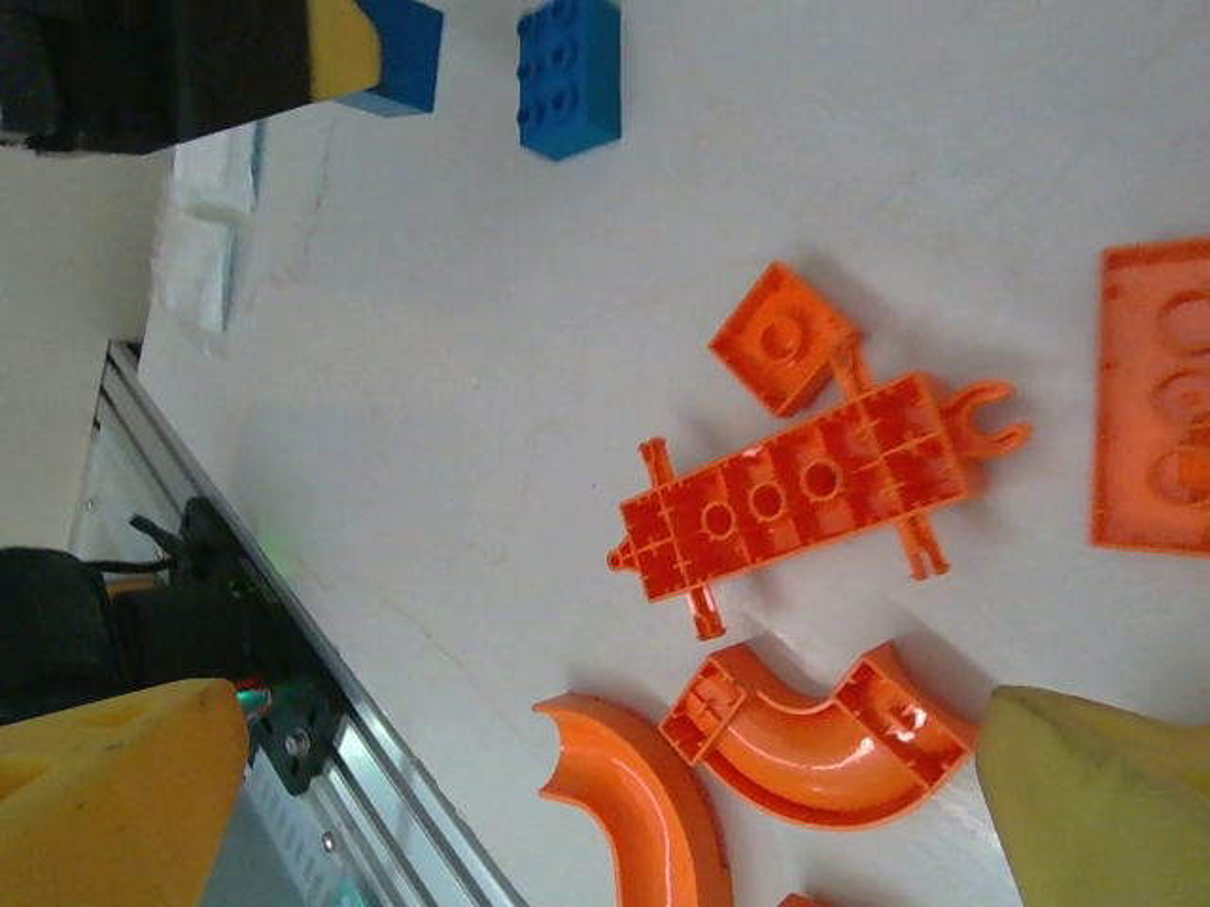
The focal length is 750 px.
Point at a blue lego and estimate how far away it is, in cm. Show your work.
Pixel: (570, 74)
Opposite edges: (518, 80), (619, 80)
Size in pixels = 619 − 518 = 101 px
True size ≈ 3.5 cm
Distance = focal length × true size / size in pixels = 750 × 3.5 / 101 = 26.0 cm
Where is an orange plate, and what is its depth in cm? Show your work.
Pixel: (1154, 420)
Opposite edges: (1150, 246), (1150, 550)
Size in pixels = 550 − 246 = 304 px
True size ≈ 6.3 cm
Distance = focal length × true size / size in pixels = 750 × 6.3 / 304 = 15.5 cm
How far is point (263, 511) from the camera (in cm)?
42.7
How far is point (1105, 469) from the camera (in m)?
0.16
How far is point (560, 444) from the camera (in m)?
0.28
